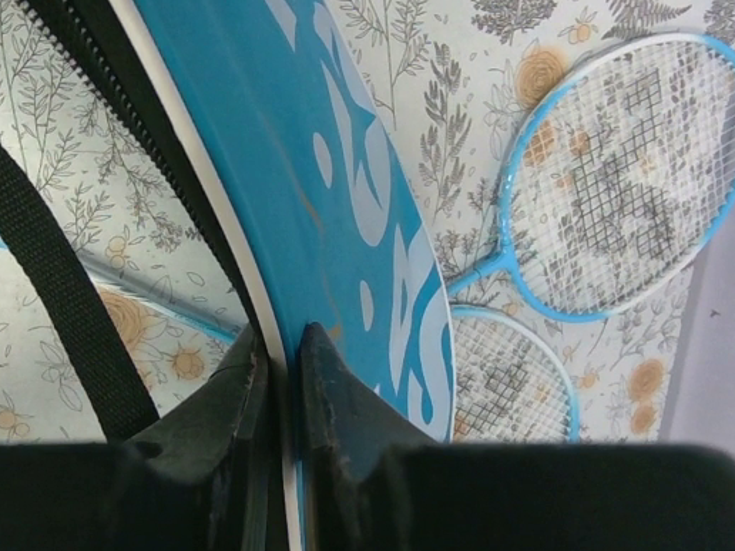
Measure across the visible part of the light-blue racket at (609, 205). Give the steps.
True span ≈ 22.0 cm
Opposite edges: (557, 317), (689, 35)
Apparent span = √((689 − 557)² + (317 − 35)²) = 311 px
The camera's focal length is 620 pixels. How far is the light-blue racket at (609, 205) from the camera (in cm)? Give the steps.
Distance = focal length × true span ÷ apparent span = 620 × 22.0 ÷ 311 = 43.9 cm
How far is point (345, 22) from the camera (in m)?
0.348
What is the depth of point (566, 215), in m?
0.441
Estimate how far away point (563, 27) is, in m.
0.396
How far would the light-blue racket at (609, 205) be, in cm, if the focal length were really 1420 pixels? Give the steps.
Distance = focal length × true span ÷ apparent span = 1420 × 22.0 ÷ 311 = 100.5 cm
